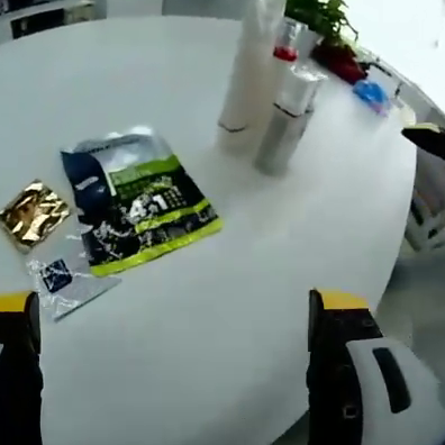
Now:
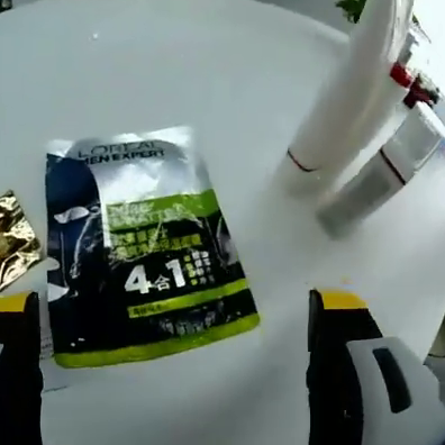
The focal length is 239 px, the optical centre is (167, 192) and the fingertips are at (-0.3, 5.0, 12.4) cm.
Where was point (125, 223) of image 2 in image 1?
[123, 181]
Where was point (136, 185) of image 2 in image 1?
[125, 160]
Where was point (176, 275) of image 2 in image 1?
[161, 204]
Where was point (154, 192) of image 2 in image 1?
[137, 162]
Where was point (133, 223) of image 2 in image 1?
[128, 180]
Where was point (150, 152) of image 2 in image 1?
[129, 141]
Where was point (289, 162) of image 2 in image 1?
[222, 129]
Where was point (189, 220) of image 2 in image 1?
[163, 173]
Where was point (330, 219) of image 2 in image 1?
[263, 162]
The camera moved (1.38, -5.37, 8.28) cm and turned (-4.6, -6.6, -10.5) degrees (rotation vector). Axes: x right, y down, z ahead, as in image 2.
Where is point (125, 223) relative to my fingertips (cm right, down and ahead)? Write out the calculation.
Same point in image 1: (123, 181)
Lens distortion: small
Corrected for the turn = (123, 181) rotated by (4.6, 6.6, 10.5) degrees = (155, 157)
Parallax in y = 157 - 223 = -66 px
Pixels from centre = 157 - 192 = -35 px
Depth = (focal length × move down - pixels from centre × move ahead) / parallax = (239 × (-5.37) - (-35) × 8.28) / (-66) = (-1283.43 - (-289.8)) / (-66) = -993.63 / (-66) = 15.1 cm
Right of the camera = (x - centre x) × depth / focal length = (125 - 167) × 15.1 / 239 = -2.7 cm
Down from the camera = (y - centre y) × depth / focal length = (223 - 192) × 15.1 / 239 = 2.0 cm
From the fingertips = (right, down, depth) - fingertips = (-2.7, 2.0, 15.1) - (-0.3, 5.0, 12.4) = (-2.4, -3.0, 2.7) cm
Between the fingers? no
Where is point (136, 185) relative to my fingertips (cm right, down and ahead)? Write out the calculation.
Same point in image 1: (125, 160)
Lens distortion: small
Corrected for the turn = (125, 160) rotated by (4.6, 6.6, 10.5) degrees = (161, 136)
Parallax in y = 136 - 185 = -49 px
Pixels from centre = 136 - 192 = -56 px
Depth = (focal length × move down - pixels from centre × move ahead) / parallax = (239 × (-5.37) - (-56) × 8.28) / (-49) = (-1283.43 - (-463.68)) / (-49) = -819.75 / (-49) = 16.7 cm
Right of the camera = (x - centre x) × depth / focal length = (136 - 167) × 16.7 / 239 = -2.2 cm
Down from the camera = (y - centre y) × depth / focal length = (185 - 192) × 16.7 / 239 = -0.5 cm
From the fingertips = (right, down, depth) - fingertips = (-2.2, -0.5, 16.7) - (-0.3, 5.0, 12.4) = (-1.9, -5.5, 4.3) cm
Between the fingers? no
